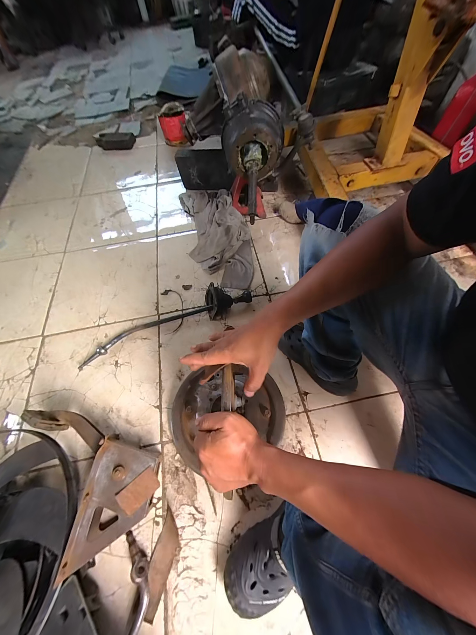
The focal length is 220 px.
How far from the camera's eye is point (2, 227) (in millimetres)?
951

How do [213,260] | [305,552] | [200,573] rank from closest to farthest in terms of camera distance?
[305,552]
[200,573]
[213,260]

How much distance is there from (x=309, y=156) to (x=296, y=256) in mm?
384

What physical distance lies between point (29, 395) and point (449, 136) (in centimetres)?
168.0

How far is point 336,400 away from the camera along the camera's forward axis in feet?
1.987

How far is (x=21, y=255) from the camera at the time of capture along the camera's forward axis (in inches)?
33.94

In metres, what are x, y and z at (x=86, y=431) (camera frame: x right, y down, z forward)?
(-0.373, 0.282, 0.532)

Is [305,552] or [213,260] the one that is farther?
[213,260]

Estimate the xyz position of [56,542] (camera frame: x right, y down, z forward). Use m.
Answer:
(-0.349, 0.433, 0.415)

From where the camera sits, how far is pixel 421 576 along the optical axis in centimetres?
16.6

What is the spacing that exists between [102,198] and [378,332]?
1.258 m

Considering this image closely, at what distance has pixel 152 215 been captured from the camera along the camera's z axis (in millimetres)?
976

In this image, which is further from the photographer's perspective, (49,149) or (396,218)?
(49,149)

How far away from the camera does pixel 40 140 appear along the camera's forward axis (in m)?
1.214

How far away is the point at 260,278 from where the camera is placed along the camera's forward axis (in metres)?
0.811

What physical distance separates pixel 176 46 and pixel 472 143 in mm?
2624

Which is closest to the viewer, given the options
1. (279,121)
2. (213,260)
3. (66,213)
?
(279,121)

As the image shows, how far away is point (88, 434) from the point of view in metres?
0.528

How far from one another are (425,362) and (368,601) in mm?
276

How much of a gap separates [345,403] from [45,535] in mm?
723

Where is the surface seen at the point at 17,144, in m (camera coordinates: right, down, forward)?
(-1.222, -0.956, 1.193)

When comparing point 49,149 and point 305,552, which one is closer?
point 305,552

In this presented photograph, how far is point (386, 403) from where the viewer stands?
588 millimetres
